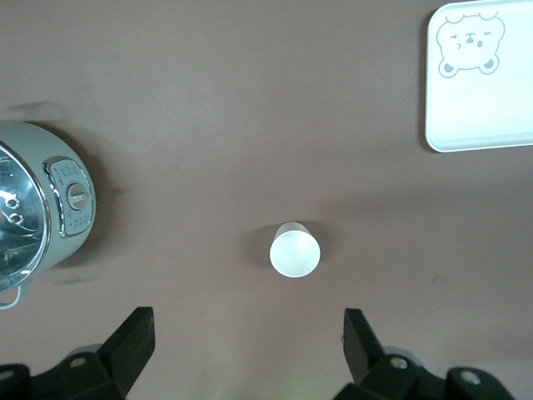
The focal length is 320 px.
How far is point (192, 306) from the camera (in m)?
0.61
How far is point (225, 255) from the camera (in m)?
0.59
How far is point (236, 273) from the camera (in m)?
0.59
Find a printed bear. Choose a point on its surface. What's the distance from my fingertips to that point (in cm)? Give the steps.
Where the fingertips would meet: pixel (248, 325), depth: about 16.4 cm
Printed bear: pixel (469, 41), depth: about 49.6 cm
Forward = object depth - fingertip depth = 49.6 - 16.4 = 33.2 cm
Right of the fingertips: about 32.1 cm
Down from the fingertips: about -31.4 cm
Straight-line distance = sqrt(forward^2 + right^2 + down^2) = sqrt(33.2^2 + 32.1^2 + (-31.4)^2) = 55.8 cm
